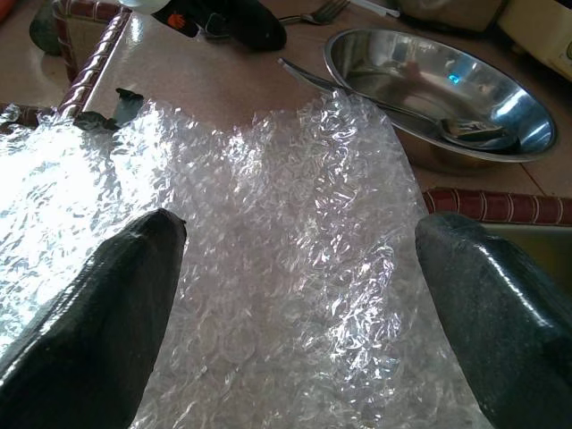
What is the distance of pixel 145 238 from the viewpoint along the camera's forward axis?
7.7 cm

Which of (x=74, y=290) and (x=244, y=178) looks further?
(x=244, y=178)

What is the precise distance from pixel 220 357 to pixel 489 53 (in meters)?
0.436

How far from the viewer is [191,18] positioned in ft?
0.802

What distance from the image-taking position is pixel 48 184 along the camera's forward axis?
0.137 m

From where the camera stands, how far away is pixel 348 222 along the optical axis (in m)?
0.126

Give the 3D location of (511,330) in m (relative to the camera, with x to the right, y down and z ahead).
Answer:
(0.039, 0.021, 0.061)

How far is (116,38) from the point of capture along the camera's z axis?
0.261 meters

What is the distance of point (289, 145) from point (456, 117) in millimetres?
179

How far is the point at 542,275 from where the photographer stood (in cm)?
6.2

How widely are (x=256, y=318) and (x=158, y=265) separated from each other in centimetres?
3.7

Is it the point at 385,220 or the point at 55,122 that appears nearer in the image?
the point at 385,220

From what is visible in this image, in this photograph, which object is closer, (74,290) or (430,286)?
(74,290)

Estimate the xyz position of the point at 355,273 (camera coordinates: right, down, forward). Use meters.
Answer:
(0.021, 0.021, 0.112)

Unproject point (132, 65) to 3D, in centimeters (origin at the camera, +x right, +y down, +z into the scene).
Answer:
(-10.4, -9.6, 23.9)

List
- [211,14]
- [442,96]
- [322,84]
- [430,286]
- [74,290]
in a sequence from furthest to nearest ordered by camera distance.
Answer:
1. [442,96]
2. [211,14]
3. [322,84]
4. [430,286]
5. [74,290]

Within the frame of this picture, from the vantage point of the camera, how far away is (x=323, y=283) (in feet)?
0.367

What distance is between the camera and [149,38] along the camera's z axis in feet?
0.879

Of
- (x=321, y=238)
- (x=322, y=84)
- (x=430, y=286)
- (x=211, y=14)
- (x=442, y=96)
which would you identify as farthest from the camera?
(x=442, y=96)

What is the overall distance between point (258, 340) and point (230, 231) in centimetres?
3.9

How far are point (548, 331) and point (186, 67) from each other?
0.832 feet

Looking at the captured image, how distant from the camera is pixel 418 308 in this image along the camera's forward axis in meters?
0.103

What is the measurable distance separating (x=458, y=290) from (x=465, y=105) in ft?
0.797
